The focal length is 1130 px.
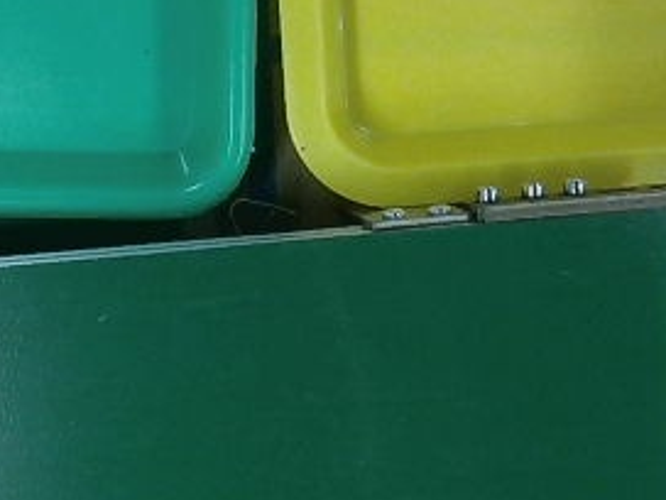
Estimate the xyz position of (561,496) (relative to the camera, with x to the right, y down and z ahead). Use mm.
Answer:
(77, 83, 380)

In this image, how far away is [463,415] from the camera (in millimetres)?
373

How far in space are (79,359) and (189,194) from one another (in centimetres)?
7.1

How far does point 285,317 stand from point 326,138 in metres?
0.069

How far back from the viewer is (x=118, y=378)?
1.182ft

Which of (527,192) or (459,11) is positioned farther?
(459,11)

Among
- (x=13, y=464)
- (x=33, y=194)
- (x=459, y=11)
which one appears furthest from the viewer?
(x=459, y=11)

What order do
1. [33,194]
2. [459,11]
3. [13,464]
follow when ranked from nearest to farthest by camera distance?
[13,464] → [33,194] → [459,11]

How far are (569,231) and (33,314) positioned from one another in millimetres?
173

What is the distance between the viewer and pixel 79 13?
1.327 feet

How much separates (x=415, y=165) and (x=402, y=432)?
3.73 inches

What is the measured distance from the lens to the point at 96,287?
356 mm

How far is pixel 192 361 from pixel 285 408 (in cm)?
3.4

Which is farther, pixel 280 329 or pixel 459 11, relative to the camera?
pixel 459 11

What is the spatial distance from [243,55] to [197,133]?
0.112 ft

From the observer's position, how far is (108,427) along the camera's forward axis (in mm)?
362

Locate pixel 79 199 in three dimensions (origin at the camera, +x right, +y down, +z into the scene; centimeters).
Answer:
(-8.8, -1.7, 39.1)

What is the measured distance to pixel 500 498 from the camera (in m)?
0.378

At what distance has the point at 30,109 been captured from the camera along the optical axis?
1.337 ft

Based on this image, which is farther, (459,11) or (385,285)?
(459,11)

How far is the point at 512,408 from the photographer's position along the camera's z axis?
374mm

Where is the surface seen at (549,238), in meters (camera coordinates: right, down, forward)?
(0.069, -0.003, 0.368)

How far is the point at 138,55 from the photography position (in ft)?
1.340
